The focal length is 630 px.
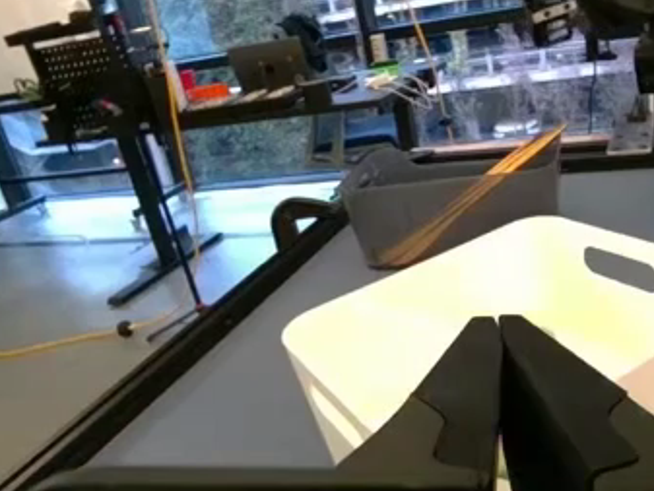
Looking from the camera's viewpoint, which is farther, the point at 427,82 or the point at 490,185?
the point at 427,82

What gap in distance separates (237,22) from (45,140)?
1267 mm

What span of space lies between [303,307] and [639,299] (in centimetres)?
28.3

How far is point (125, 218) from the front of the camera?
4139 mm

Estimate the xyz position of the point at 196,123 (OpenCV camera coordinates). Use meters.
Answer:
(-0.466, -0.454, 2.428)

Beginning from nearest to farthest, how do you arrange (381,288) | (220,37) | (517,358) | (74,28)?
(517,358) < (381,288) < (74,28) < (220,37)

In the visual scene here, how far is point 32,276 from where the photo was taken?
3.63m

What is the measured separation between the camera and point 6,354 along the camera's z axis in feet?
9.09

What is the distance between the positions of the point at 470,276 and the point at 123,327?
2.51 m

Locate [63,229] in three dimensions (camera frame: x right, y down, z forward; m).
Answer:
(-1.632, -0.102, 4.296)

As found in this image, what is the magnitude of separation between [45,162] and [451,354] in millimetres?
4748

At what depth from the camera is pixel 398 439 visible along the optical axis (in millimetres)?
64

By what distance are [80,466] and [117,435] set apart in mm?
29

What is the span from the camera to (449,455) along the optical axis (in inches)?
2.36

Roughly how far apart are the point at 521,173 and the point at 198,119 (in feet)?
6.79

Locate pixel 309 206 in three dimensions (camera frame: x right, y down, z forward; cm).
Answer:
(-1.6, -4.3, 70.8)

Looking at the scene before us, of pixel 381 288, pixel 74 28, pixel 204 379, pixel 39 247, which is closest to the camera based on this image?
pixel 381 288

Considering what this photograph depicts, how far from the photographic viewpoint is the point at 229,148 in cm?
381.1

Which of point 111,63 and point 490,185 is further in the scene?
point 111,63

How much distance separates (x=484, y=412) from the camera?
6.9cm

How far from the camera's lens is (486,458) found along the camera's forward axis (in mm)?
59

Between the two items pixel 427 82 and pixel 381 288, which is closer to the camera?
pixel 381 288

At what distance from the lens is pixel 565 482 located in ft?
0.21
